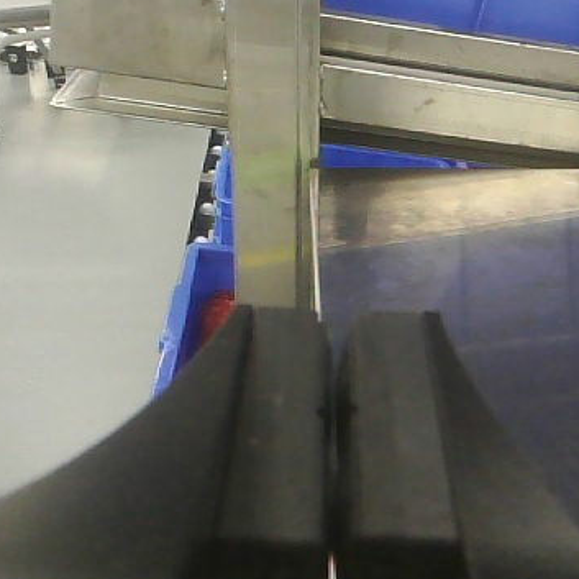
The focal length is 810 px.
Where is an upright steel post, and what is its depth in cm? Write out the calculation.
Location: (271, 63)
Opposite edges: (227, 62), (320, 62)
Apparent size = 320 - 227 = 93 px
Physical size ≈ 6.4 cm
Depth = focal length × physical size / apparent size = 810 × 6.4 / 93 = 55.7 cm
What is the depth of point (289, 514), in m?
0.074
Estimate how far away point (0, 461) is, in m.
1.461
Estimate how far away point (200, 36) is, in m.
0.586
